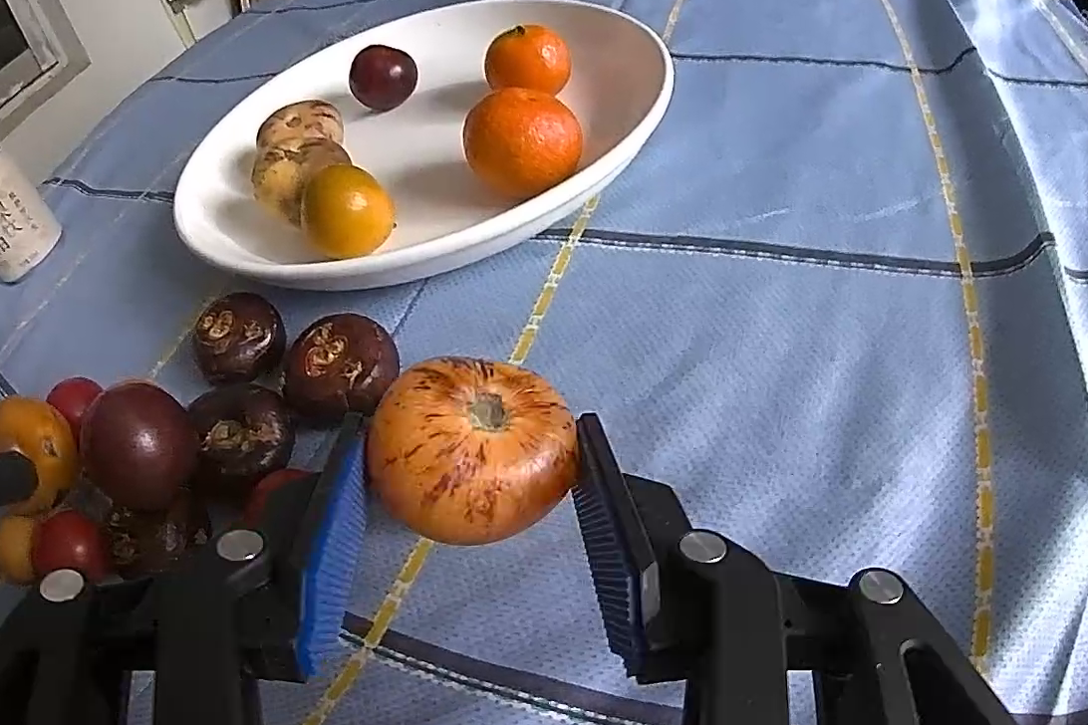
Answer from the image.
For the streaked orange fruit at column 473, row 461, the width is 3.9 centimetres.
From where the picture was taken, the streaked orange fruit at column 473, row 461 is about 10.2 centimetres away.
